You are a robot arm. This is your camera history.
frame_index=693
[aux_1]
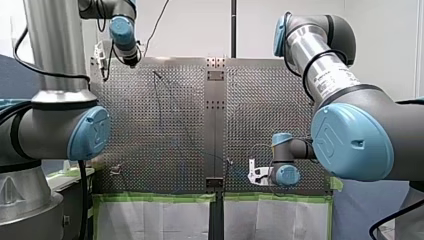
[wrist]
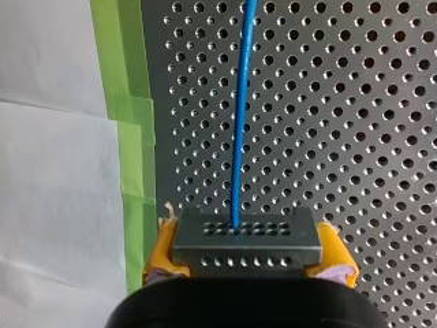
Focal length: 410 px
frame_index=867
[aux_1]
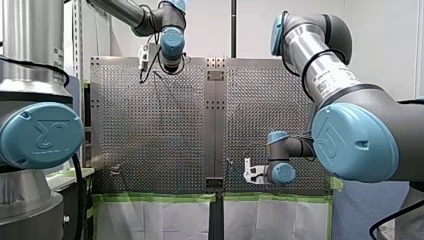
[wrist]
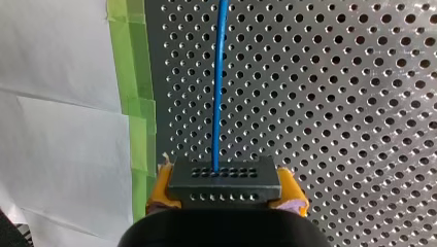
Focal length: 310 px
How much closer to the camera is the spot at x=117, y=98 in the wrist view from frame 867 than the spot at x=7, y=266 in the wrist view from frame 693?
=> 193 mm
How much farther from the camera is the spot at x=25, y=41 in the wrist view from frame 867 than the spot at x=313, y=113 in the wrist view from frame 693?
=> 85 mm
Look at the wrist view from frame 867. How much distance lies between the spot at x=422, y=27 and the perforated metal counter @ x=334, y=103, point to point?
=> 103 mm
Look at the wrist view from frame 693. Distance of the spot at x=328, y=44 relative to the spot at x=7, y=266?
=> 542 mm
